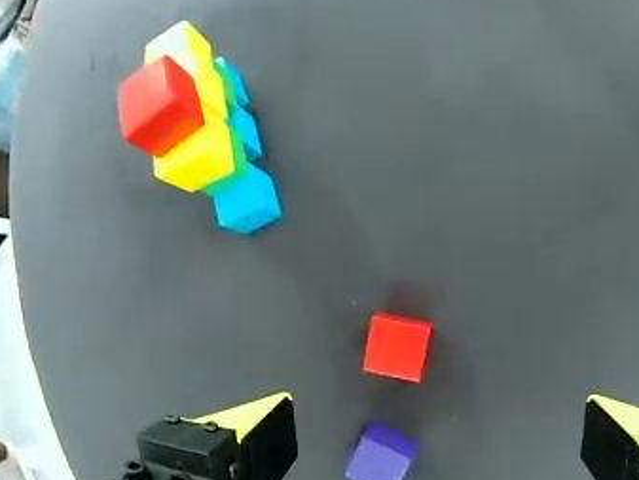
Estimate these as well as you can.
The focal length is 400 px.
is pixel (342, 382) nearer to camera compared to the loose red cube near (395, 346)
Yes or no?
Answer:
no
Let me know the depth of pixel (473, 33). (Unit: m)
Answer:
about 0.236 meters
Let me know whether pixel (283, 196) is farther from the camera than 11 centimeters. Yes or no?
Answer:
yes
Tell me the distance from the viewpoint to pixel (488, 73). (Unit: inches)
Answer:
about 9.0 inches
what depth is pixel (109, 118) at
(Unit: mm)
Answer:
about 333 millimeters
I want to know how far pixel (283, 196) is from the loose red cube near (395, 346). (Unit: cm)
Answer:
about 12.1 centimeters
